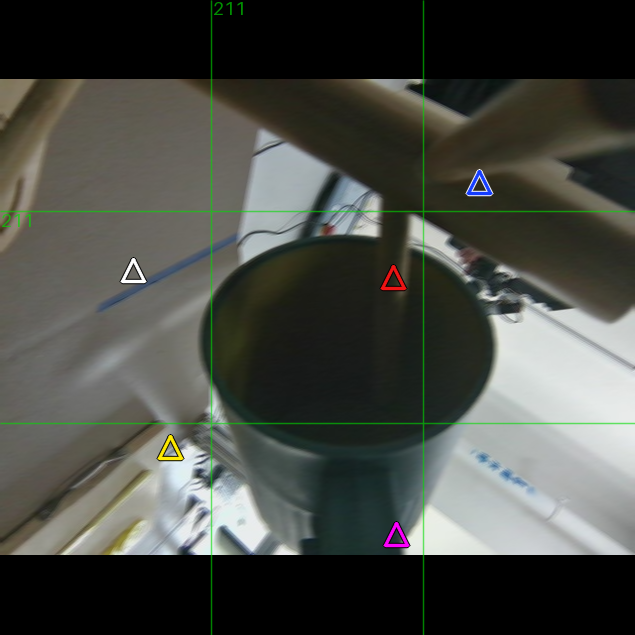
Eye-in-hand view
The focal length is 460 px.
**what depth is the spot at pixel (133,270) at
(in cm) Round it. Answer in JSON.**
{"value_cm": 42}

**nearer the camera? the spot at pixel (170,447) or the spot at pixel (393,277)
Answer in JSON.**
{"value": "spot at pixel (393,277)"}

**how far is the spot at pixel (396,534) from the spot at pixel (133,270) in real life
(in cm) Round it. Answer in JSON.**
{"value_cm": 38}

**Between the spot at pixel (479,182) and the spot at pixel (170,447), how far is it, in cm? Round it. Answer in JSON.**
{"value_cm": 72}

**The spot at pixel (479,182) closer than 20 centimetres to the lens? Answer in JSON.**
{"value": true}

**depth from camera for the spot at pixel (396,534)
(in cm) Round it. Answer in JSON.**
{"value_cm": 10}

